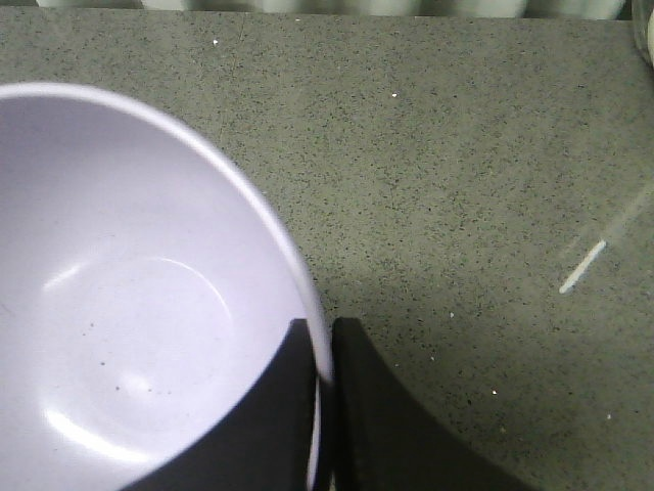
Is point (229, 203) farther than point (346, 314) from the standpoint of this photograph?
No

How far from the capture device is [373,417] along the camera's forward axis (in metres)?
0.08

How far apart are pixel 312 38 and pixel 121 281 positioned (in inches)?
17.29

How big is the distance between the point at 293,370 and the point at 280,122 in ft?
1.36

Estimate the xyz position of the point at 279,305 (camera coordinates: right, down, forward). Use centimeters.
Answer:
(-1.4, 2.2, 14.3)

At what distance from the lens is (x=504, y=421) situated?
350mm

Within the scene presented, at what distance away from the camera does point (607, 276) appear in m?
0.40

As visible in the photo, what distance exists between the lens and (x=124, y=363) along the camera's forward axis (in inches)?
6.39

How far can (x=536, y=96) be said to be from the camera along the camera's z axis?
0.49 m

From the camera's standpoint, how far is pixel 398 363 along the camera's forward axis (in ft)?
1.21

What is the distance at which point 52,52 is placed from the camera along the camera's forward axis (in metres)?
0.54

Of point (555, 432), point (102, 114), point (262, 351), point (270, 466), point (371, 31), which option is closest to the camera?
point (270, 466)

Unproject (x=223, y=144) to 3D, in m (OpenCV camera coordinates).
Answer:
(-0.097, -0.079, 0.472)

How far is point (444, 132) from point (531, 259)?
14.3cm

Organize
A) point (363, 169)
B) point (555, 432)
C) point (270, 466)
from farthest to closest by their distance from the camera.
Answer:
point (363, 169) > point (555, 432) > point (270, 466)

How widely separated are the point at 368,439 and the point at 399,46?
0.52 m

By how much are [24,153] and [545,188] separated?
1.334 ft

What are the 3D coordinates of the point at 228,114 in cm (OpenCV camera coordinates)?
(-9.6, -11.1, 49.1)

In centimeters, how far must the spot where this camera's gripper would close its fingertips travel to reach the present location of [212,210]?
5.6

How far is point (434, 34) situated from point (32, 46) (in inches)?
16.84

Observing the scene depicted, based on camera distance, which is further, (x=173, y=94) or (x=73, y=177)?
(x=173, y=94)

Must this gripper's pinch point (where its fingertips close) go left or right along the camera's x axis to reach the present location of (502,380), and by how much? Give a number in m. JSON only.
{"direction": "right", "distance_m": 0.124}

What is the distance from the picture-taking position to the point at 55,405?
6.31 inches

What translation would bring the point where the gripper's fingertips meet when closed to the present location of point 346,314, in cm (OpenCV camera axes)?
(1.5, 3.5, 26.7)

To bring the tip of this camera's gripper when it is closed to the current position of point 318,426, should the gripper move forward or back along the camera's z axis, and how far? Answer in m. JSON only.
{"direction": "back", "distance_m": 0.020}

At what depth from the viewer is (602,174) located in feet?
1.47
